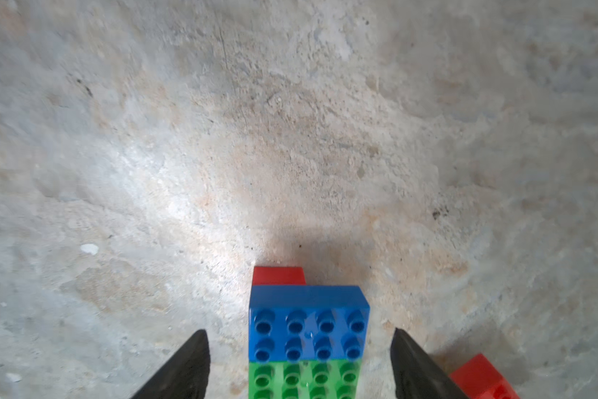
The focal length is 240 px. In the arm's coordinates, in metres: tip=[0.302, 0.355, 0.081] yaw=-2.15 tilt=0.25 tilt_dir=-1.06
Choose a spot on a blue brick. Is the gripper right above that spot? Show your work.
Blue brick: pixel (307, 324)
Where the gripper would land: (290, 284)
Offset right in the image: about 0.007 m
Offset up in the image: about -0.014 m
Image right, in the arm's axes = (cos(yaw), sin(yaw)) = (cos(-2.15), sin(-2.15)) = (-0.547, -0.837)
Image up, in the arm's axes = (-sin(yaw), cos(yaw)) = (0.837, -0.547)
Move = offset right * image right + offset up * image up = 0.007 * (-0.547, -0.837) + (-0.014) * (0.837, -0.547) = (-0.016, 0.002) m
New position = tip + move = (0.302, 0.355) + (-0.016, 0.002) = (0.286, 0.357) m
Length of the move = sqrt((-0.016)^2 + 0.002^2) = 0.016 m
Lined up (within 0.02 m)? 0.016 < 0.02, so yes
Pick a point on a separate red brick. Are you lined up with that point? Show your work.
Separate red brick: pixel (485, 380)
Where the gripper would land: (290, 284)
Offset right in the image: about 0.124 m
Offset up in the image: about -0.069 m
Image right, in the arm's axes = (cos(yaw), sin(yaw)) = (cos(-2.15), sin(-2.15)) = (-0.547, -0.837)
Image up, in the arm's axes = (-sin(yaw), cos(yaw)) = (0.837, -0.547)
Move = offset right * image right + offset up * image up = 0.124 * (-0.547, -0.837) + (-0.069) * (0.837, -0.547) = (-0.126, -0.066) m
New position = tip + move = (0.302, 0.355) + (-0.126, -0.066) = (0.176, 0.289) m
Length of the move = sqrt((-0.126)^2 + (-0.066)^2) = 0.142 m
Lined up (within 0.02 m)? 0.142 >= 0.02, so no
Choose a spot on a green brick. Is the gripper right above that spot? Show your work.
Green brick: pixel (306, 383)
Where the gripper would land: (290, 284)
Offset right in the image: about 0.007 m
Offset up in the image: about -0.051 m
Image right, in the arm's axes = (cos(yaw), sin(yaw)) = (cos(-2.15), sin(-2.15)) = (-0.547, -0.837)
Image up, in the arm's axes = (-sin(yaw), cos(yaw)) = (0.837, -0.547)
Move = offset right * image right + offset up * image up = 0.007 * (-0.547, -0.837) + (-0.051) * (0.837, -0.547) = (-0.047, 0.022) m
New position = tip + move = (0.302, 0.355) + (-0.047, 0.022) = (0.255, 0.377) m
Length of the move = sqrt((-0.047)^2 + 0.022^2) = 0.052 m
Lined up (within 0.02 m)? 0.052 >= 0.02, so no
